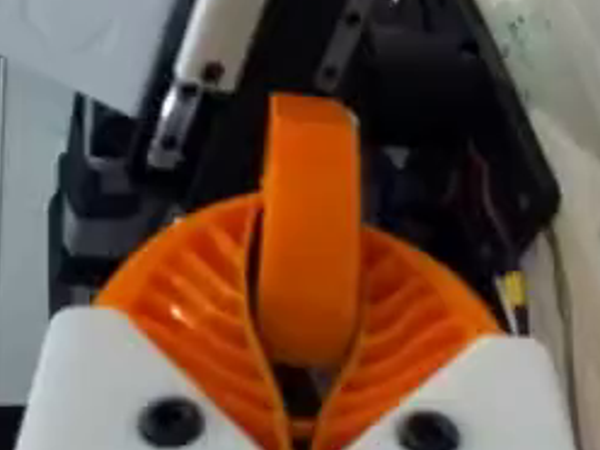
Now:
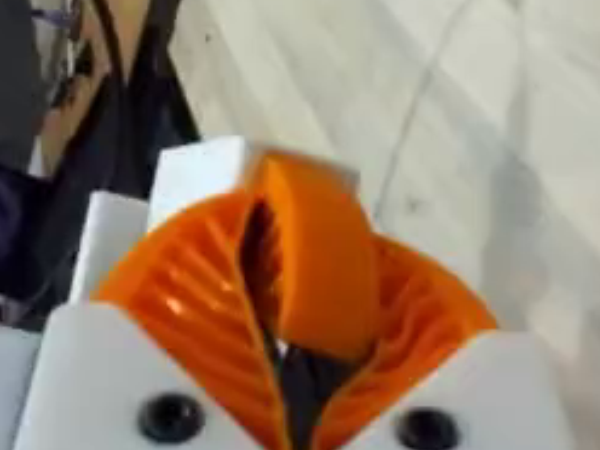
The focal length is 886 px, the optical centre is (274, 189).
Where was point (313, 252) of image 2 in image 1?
moved
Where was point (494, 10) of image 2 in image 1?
out of view
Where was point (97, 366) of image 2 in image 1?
on the gripper
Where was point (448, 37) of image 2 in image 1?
out of view
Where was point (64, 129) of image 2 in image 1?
out of view
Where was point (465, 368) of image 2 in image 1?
on the gripper
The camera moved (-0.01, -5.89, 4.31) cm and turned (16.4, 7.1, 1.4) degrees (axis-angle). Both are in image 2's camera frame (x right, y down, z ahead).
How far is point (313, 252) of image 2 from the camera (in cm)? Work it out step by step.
Match in image 1: it moved, so can't triangulate
Estimated depth ≈ 17.3 cm
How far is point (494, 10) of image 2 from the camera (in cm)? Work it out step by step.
Match in image 1: out of view, so can't triangulate
Estimated depth ≈ 39.4 cm
